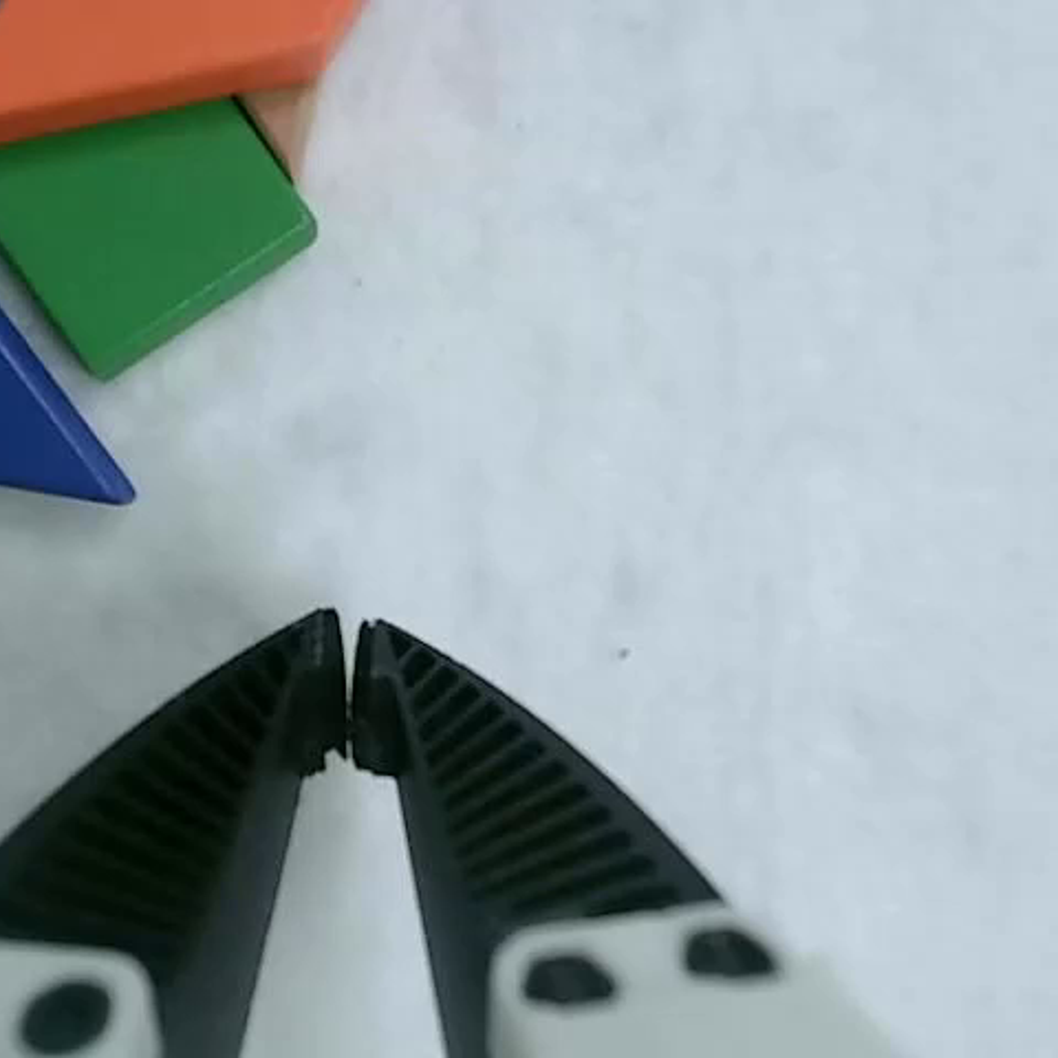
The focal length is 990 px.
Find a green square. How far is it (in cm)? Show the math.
Position in the image: (135, 221)
Edges: (19, 270), (246, 117)
Apparent span = √((246 − 19)² + (270 − 117)²) = 274 px
Actual span ≈ 4.0 cm
Depth = focal length × actual span / apparent span = 990 × 4.0 / 274 = 14.5 cm
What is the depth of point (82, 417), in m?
0.15
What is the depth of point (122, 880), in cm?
9.0
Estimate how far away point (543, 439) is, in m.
0.16
